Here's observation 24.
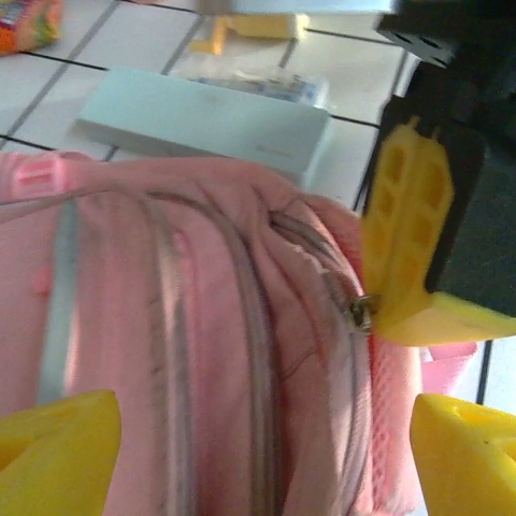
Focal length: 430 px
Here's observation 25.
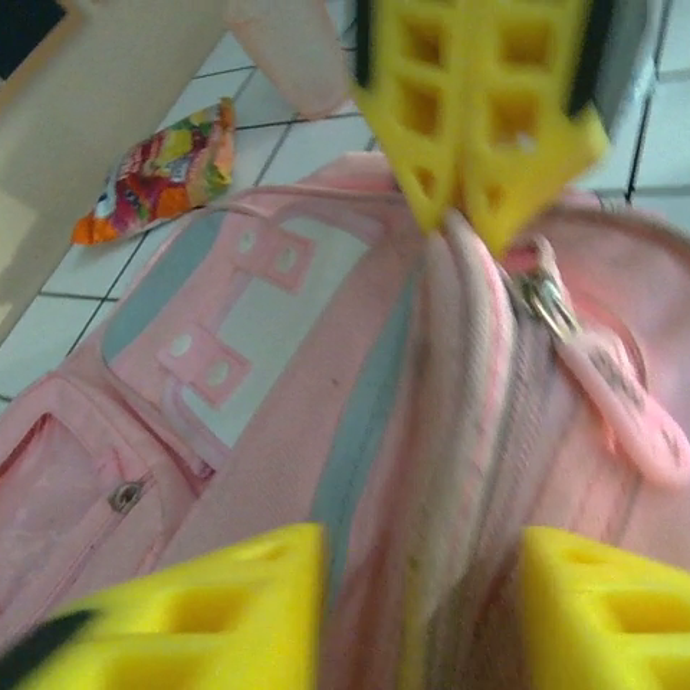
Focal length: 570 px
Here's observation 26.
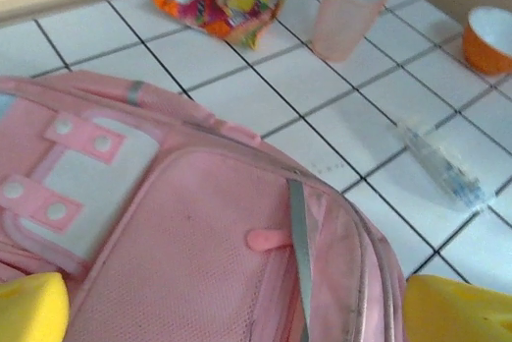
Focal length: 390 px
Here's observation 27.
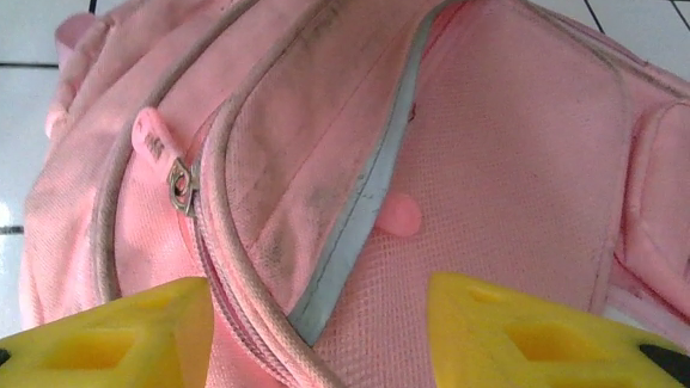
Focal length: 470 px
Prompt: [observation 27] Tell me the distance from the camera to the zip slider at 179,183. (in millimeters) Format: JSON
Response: {"value_mm": 126}

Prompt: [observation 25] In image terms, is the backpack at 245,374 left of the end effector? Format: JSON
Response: {"value": true}

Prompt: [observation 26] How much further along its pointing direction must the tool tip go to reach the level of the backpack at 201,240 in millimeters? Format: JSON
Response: {"value_mm": 126}

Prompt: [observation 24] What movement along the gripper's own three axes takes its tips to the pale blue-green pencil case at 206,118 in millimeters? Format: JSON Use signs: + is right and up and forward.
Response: {"right_mm": -42, "up_mm": 25, "forward_mm": 267}

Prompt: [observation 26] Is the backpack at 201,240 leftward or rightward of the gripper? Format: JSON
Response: {"value": "left"}

